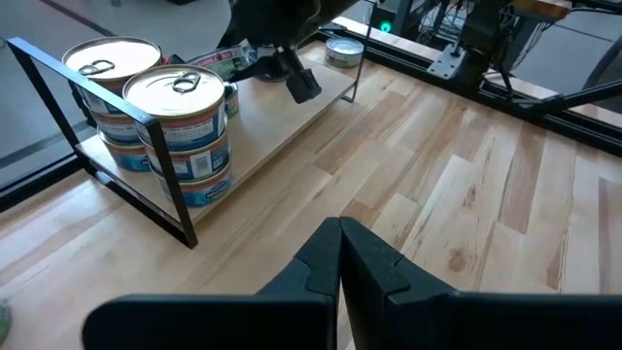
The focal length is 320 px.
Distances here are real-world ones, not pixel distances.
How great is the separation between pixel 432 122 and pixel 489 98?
0.15 m

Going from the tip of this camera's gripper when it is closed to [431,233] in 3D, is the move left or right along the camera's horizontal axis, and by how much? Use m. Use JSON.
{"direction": "right", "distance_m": 0.145}

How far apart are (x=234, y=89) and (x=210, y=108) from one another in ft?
0.65

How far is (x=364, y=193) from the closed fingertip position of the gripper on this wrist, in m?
0.34

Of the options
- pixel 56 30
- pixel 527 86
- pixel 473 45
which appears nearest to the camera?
pixel 473 45

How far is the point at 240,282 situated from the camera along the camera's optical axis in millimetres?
341

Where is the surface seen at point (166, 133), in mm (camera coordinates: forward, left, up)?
(268, 125, 38)

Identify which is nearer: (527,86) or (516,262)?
(516,262)

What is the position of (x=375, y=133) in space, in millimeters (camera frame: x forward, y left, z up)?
(546, -109, 77)

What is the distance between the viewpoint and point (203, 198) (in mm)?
337

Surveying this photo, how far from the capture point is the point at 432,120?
59.2cm

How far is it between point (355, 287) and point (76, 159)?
478 millimetres

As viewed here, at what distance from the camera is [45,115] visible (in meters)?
1.71

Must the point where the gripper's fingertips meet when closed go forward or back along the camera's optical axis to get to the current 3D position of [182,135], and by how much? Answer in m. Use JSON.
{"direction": "forward", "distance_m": 0.164}

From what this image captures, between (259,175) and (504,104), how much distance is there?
515mm

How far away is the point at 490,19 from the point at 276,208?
0.50 metres

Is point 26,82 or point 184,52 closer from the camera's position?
point 26,82

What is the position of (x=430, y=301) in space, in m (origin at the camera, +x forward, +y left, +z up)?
(0.043, -0.016, -0.017)

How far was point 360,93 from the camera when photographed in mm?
630

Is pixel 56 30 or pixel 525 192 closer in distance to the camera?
pixel 525 192

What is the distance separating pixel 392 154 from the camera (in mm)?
513

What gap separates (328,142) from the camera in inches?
20.37

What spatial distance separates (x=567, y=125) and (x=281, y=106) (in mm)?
538

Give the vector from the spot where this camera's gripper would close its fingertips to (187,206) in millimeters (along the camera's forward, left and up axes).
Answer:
(230, 146, -12)

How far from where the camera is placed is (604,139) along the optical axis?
571 mm

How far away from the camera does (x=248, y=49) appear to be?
15.93 inches

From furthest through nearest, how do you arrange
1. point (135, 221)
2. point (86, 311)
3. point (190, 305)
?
point (135, 221), point (86, 311), point (190, 305)
